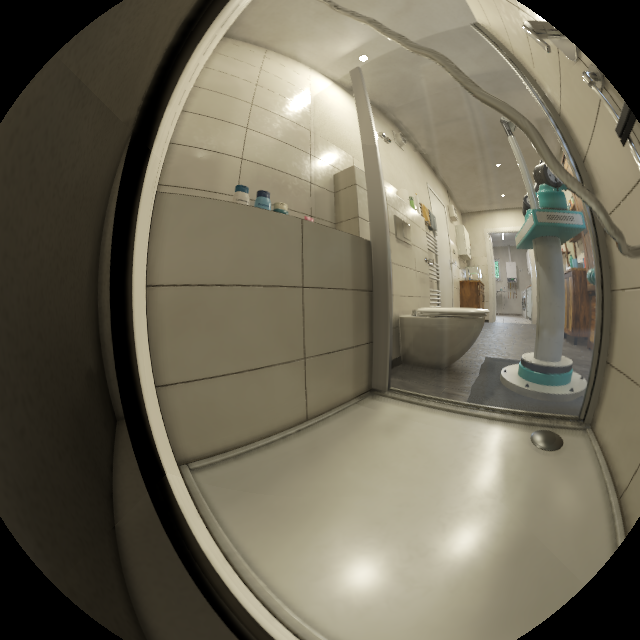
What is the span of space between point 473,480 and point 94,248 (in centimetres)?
118.9

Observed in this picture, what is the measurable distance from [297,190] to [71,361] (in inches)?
43.43

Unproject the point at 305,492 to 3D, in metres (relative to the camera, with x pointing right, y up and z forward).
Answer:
(-0.029, -0.339, 0.355)

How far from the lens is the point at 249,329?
0.510 meters

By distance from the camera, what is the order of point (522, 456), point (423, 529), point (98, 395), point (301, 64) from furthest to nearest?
1. point (301, 64)
2. point (98, 395)
3. point (522, 456)
4. point (423, 529)

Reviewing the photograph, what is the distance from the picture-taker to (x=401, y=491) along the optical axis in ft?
1.099

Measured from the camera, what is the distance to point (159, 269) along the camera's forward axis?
35.9 centimetres

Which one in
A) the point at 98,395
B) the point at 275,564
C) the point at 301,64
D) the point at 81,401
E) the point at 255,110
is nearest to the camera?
the point at 275,564

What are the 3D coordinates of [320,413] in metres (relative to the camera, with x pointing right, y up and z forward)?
(0.002, -0.300, 0.685)

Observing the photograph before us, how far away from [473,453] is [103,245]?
1313 mm

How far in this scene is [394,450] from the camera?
0.480 metres

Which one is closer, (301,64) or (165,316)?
(165,316)

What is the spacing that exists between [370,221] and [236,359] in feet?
2.321

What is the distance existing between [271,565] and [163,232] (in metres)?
0.608

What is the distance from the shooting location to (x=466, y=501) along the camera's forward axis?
0.859ft

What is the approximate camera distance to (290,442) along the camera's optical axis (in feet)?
1.773

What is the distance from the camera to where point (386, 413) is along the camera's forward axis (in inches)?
27.03

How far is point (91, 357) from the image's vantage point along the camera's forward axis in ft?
1.341

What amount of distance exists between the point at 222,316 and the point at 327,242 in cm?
39.6

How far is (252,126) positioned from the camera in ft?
2.514

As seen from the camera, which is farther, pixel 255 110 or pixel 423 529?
pixel 255 110

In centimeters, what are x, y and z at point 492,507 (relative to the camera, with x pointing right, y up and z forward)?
(31.5, -34.2, 22.1)

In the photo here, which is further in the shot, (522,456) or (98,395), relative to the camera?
(98,395)
